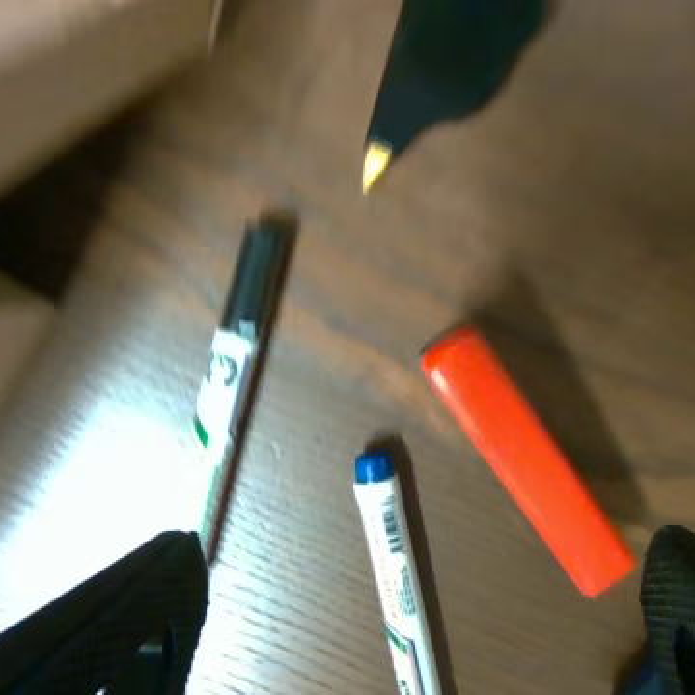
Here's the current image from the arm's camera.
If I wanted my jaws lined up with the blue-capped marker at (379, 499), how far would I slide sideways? My estimate is 0.6 inches to the left.
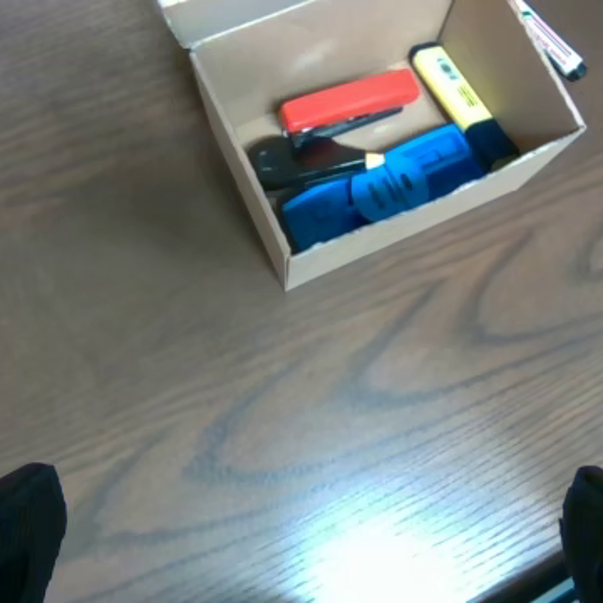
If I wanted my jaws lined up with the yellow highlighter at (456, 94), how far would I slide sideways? My estimate is 4.2 inches to the right.
